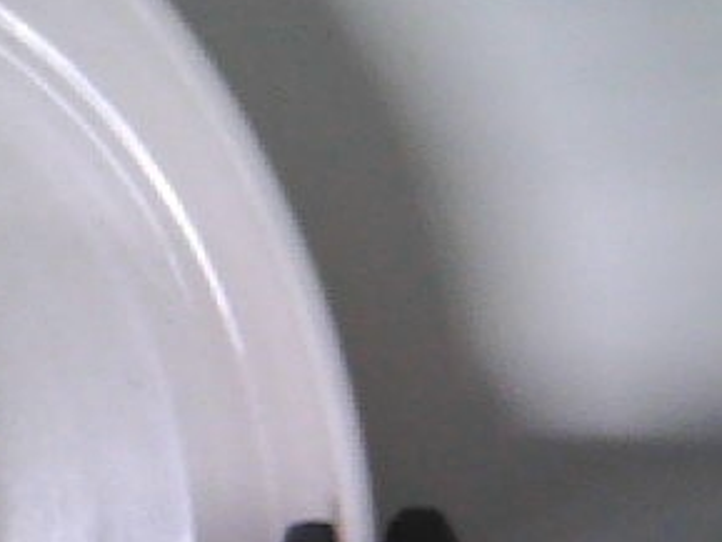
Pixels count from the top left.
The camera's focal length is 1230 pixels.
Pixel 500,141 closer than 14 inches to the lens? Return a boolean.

true

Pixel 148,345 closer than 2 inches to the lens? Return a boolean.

false

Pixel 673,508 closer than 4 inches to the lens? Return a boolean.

false

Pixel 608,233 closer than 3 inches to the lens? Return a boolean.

false

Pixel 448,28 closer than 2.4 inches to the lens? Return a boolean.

false

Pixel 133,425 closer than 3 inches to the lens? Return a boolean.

false

